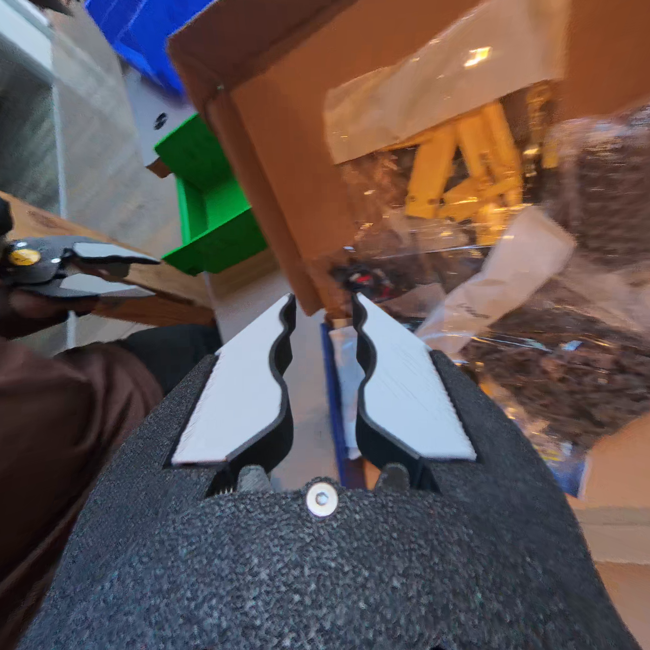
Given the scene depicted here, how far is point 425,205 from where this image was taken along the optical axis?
22.0cm

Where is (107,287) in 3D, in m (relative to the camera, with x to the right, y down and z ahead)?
(-0.294, -0.050, 0.368)

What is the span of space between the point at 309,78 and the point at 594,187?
0.694 ft

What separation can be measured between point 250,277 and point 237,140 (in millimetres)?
248

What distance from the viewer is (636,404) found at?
21.5 cm

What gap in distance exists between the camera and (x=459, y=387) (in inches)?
3.22

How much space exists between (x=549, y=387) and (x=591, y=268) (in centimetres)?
9.8

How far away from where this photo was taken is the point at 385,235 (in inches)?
9.68

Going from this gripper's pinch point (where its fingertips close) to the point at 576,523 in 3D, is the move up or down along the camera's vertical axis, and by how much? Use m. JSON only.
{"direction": "down", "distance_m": 0.052}

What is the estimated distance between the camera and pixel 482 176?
0.191 metres

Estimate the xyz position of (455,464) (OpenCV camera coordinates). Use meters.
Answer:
(0.030, 0.032, 0.062)

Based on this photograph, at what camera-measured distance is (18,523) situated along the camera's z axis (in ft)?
0.841

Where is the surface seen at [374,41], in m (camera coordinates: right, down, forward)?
(0.033, -0.192, 0.184)

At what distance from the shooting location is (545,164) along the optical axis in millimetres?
180

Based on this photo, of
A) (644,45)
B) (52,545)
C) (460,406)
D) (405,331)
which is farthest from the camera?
(52,545)

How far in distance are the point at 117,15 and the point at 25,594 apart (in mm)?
847

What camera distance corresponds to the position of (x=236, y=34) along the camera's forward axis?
17.7 cm

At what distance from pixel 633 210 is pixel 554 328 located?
3.51 inches

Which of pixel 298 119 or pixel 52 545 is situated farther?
pixel 52 545

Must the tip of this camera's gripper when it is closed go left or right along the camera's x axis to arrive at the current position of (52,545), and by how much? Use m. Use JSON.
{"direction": "left", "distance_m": 0.275}

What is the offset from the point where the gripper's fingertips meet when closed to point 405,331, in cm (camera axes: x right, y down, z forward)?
(3.2, 1.7, -4.6)

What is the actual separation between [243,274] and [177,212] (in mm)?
1552

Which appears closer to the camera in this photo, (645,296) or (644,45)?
(644,45)

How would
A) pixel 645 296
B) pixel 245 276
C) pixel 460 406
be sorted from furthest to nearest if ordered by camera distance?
pixel 245 276
pixel 645 296
pixel 460 406

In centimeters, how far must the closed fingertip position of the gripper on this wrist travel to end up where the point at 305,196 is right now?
14.7

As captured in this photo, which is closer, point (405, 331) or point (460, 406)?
point (460, 406)

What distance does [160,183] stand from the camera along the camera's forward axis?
1794 mm
